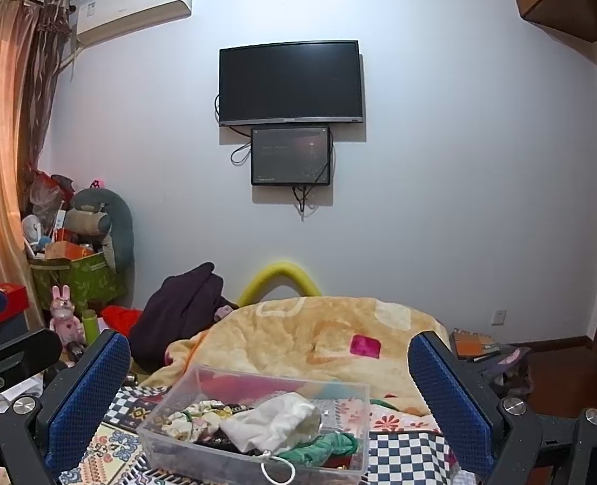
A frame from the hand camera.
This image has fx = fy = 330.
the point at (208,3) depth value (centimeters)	155.2
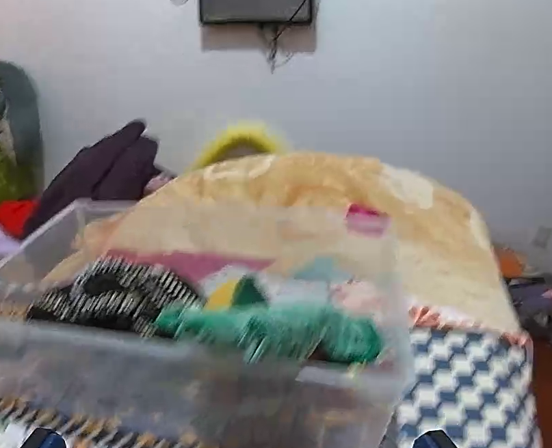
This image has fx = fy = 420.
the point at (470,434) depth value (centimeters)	20.8
